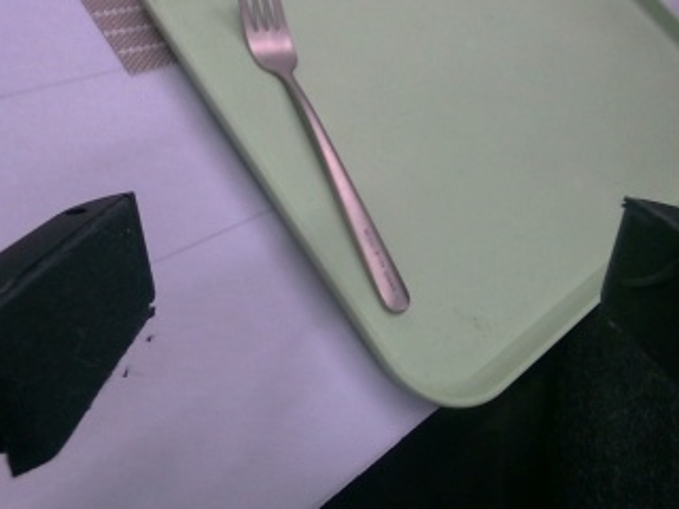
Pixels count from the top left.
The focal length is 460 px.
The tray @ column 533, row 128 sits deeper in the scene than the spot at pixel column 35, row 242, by eight inches.
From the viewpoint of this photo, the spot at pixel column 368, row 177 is nine inches away.
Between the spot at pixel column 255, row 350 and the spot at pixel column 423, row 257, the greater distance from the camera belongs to the spot at pixel column 423, row 257.
